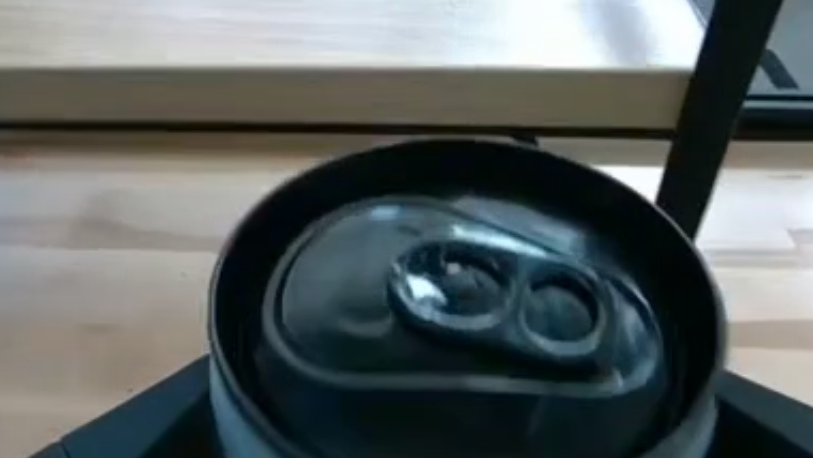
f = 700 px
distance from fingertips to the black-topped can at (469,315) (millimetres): 36
